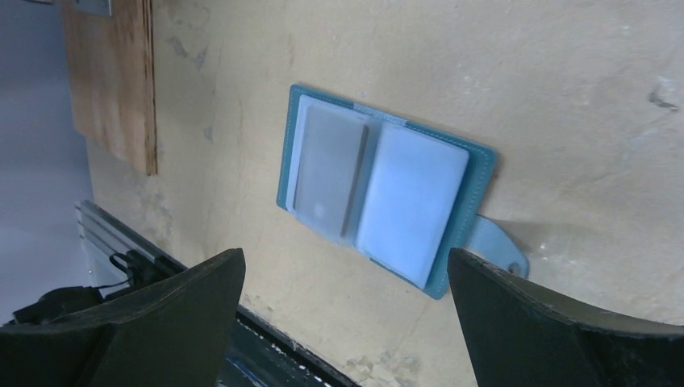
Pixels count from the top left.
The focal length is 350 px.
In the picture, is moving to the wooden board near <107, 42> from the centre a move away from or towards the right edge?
away from
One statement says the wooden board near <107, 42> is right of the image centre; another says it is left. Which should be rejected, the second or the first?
the first
